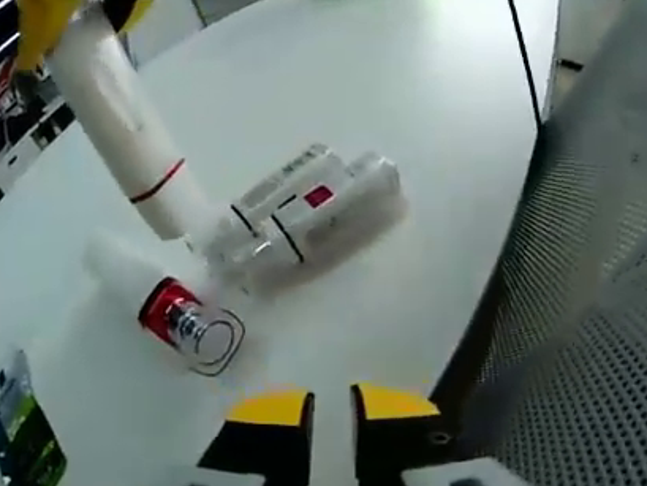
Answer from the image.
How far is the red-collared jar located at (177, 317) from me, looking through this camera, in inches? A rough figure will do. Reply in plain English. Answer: 7in or so.
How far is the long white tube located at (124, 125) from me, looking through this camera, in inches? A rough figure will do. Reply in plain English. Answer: 5in or so.
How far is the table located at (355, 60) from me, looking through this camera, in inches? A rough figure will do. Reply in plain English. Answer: 15in or so.
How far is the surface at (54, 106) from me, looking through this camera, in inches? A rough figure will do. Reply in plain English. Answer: 63in or so.
